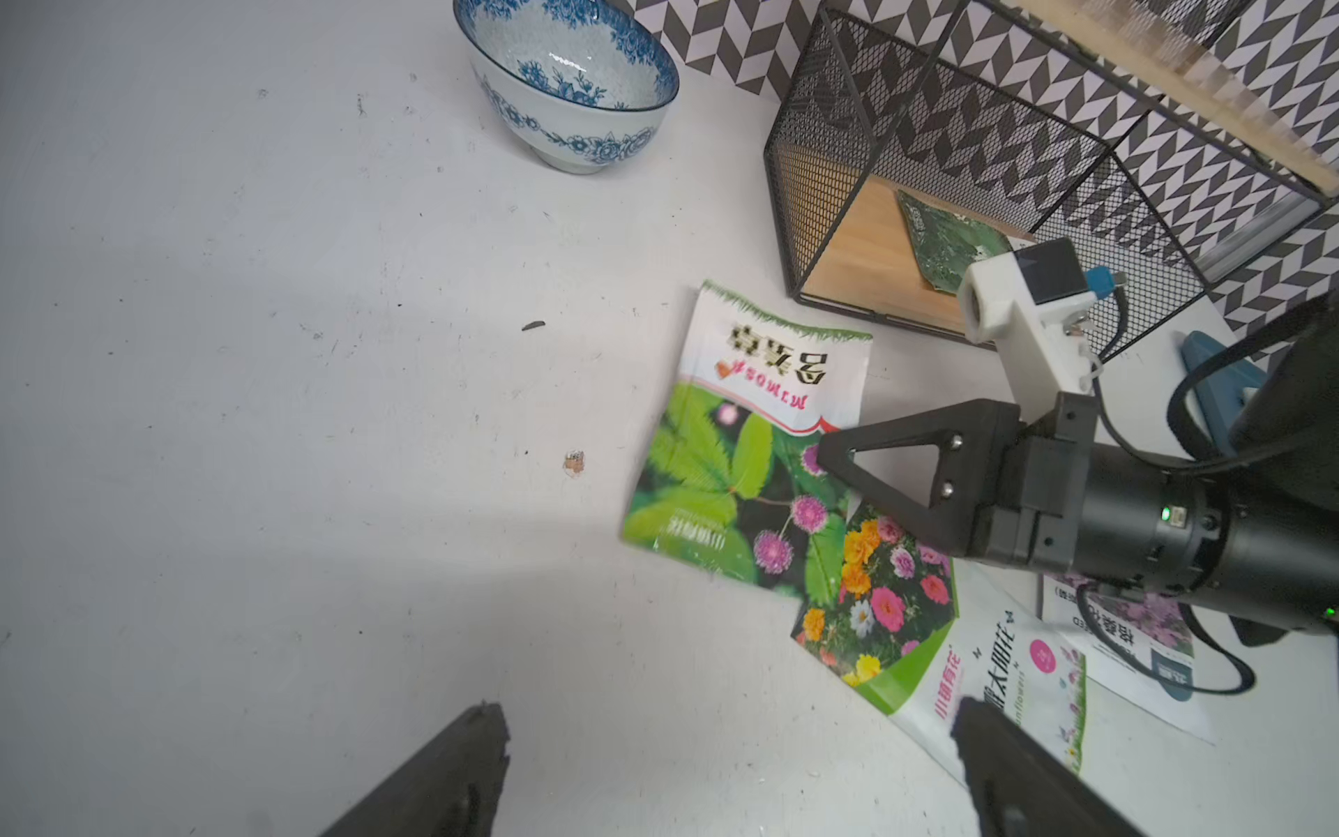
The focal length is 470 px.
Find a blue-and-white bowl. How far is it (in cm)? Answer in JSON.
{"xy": [574, 71], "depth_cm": 30.4}
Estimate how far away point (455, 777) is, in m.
0.074
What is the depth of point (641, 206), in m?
0.311
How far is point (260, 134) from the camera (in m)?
0.236
